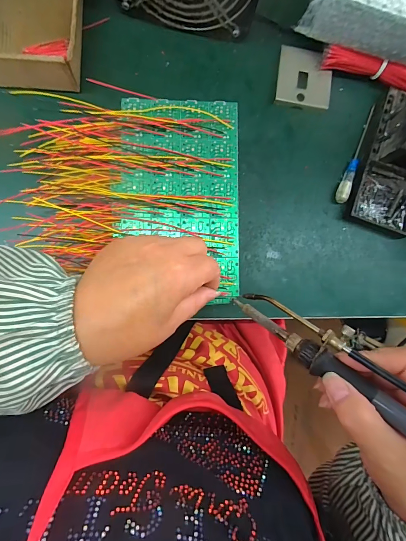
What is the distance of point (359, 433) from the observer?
0.172 m

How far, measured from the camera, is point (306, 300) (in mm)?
342

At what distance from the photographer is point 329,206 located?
349 mm

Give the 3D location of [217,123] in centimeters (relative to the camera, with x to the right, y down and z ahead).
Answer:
(1.3, -13.1, 26.7)

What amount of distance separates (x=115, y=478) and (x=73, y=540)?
33mm

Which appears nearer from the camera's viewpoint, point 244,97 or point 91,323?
point 91,323

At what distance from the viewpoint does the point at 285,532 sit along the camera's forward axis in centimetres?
18.6

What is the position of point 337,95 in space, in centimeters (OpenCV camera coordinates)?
(16.0, -20.8, 35.5)

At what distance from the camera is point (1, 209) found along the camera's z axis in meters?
0.308

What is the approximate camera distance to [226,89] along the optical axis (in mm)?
338

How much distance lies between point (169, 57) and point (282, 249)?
0.829 feet

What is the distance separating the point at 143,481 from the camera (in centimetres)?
18.3

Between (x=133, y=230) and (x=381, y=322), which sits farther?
(x=381, y=322)

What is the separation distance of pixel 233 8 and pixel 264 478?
418 mm

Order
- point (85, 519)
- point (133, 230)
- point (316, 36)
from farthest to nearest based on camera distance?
point (316, 36) → point (133, 230) → point (85, 519)

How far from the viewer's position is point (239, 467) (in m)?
0.206

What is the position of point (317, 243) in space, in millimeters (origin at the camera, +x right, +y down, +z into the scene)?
(132, -31, 345)

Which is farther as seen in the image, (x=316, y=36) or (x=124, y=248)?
(x=316, y=36)

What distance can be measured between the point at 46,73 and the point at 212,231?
0.229 meters

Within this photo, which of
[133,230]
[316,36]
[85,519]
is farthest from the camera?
[316,36]

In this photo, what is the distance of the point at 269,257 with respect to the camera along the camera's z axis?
339mm

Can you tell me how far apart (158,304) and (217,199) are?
0.411 ft

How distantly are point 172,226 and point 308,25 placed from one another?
26.0 centimetres
